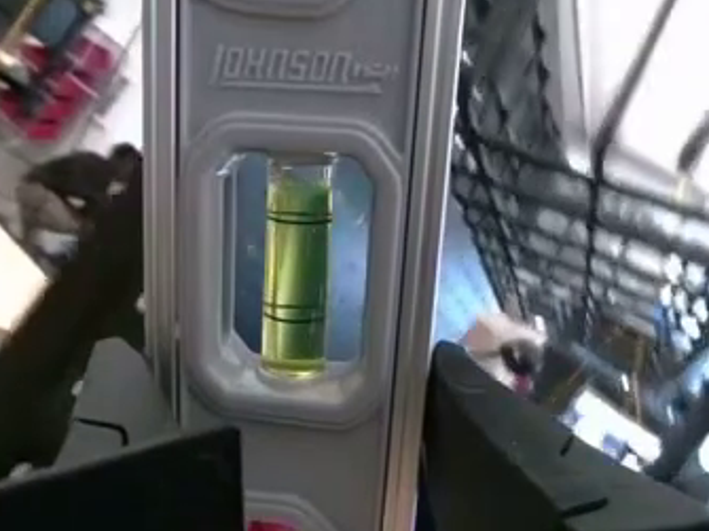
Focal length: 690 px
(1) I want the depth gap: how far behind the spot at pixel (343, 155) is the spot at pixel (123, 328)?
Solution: Roughly 6.3 centimetres.
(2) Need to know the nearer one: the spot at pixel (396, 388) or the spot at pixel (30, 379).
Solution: The spot at pixel (396, 388).
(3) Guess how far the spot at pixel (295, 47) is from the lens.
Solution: Roughly 8.9 centimetres.
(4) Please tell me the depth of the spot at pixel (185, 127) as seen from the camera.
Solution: Roughly 9.1 centimetres.
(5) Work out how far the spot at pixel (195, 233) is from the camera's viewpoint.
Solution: Roughly 9.3 centimetres.
